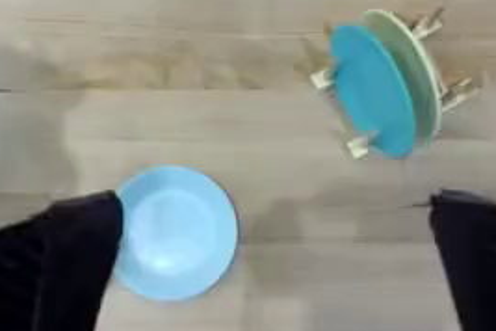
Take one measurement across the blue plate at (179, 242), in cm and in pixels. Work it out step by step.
True size ~ 11.4 cm
Opposite edges: (176, 166), (176, 300)
Apparent size = 300 - 166 = 134 px
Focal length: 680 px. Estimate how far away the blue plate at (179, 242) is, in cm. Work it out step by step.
Distance from the camera = focal length * true size / apparent size = 680 * 11.4 / 134 = 57.9 cm
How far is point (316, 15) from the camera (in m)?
0.614
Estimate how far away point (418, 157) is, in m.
0.601
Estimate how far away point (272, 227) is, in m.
0.590
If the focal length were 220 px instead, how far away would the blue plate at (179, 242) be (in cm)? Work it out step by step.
Distance from the camera = focal length * true size / apparent size = 220 * 11.4 / 134 = 18.7 cm
